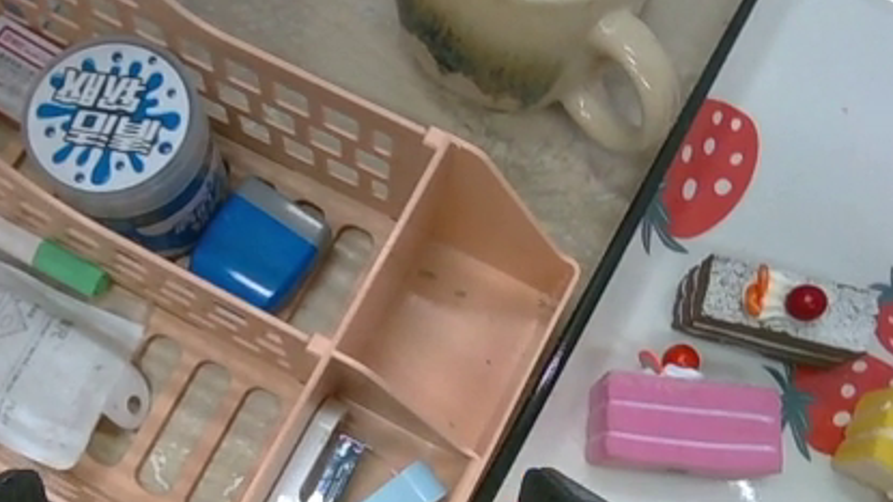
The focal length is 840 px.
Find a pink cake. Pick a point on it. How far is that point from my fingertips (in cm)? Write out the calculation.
Where the fingertips would meet: at (278, 488), depth: about 14.8 cm
Pink cake: at (709, 427), depth: about 31.0 cm
Ahead = object depth - fingertip depth = 31.0 - 14.8 = 16.2 cm
Right of the fingertips: about 15.1 cm
Down from the fingertips: about 0.5 cm
Straight-line distance = sqrt(ahead^2 + right^2 + down^2) = sqrt(16.2^2 + 15.1^2 + 0.5^2) = 22.2 cm
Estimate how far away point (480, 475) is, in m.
0.327
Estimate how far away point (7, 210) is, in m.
0.331
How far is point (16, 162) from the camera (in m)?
0.372
